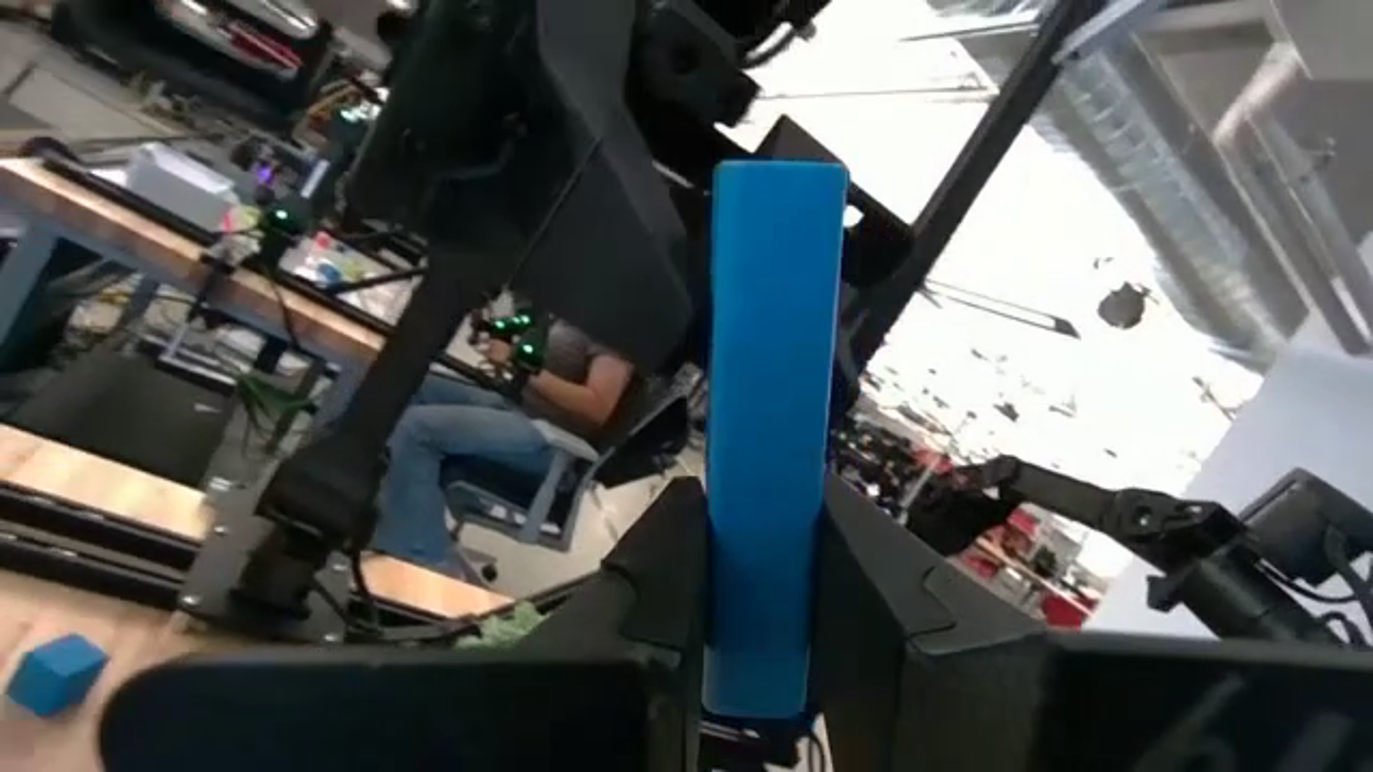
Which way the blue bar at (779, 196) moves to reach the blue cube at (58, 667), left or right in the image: left.
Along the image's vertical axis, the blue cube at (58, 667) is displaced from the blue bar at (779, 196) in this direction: down.
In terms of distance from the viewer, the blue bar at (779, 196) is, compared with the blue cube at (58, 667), closer.
